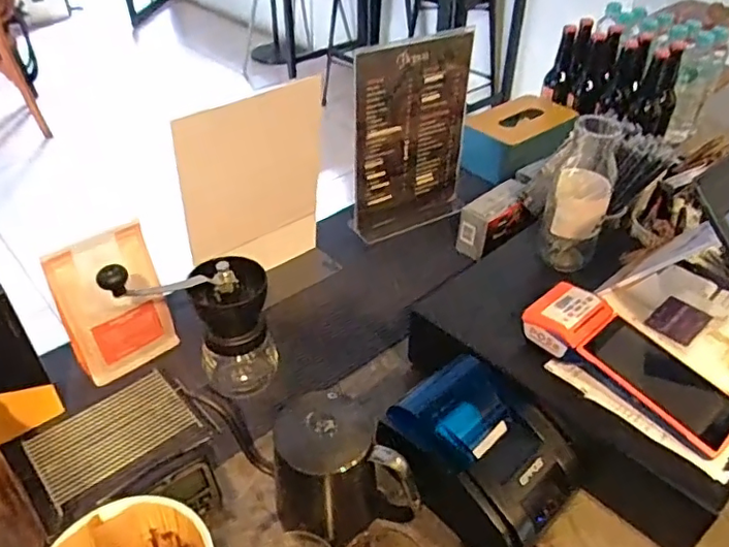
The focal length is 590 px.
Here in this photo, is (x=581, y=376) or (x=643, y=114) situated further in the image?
(x=643, y=114)

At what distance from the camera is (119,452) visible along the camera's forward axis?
60.6 centimetres

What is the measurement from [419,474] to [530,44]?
7.716 feet

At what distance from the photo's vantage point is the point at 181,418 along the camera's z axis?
64.3 centimetres

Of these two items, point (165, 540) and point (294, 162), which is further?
point (294, 162)

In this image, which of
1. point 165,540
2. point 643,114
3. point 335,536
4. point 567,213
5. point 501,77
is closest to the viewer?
point 165,540

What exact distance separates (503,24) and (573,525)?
2.351m

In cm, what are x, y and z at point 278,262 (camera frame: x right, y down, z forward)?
(-12.8, -1.6, 86.9)

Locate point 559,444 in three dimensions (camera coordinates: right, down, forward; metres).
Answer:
(0.192, 0.169, 0.579)

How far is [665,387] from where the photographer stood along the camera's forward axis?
76.1 centimetres

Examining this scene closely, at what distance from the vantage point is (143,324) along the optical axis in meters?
0.730

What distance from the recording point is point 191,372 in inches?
31.72

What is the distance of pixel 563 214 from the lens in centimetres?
69.4

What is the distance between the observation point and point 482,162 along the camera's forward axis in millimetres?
1047

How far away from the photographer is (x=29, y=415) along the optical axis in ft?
2.154

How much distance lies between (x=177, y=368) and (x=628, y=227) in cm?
66.0

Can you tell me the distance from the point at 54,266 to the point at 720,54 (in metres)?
1.164

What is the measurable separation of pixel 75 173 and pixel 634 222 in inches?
89.48

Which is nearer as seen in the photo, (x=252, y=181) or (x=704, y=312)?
(x=704, y=312)

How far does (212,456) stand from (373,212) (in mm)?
456

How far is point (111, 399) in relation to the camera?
0.643 metres

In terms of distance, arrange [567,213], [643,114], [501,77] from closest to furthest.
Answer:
[567,213], [643,114], [501,77]

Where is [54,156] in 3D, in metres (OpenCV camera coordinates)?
(-1.360, -0.514, 2.567)
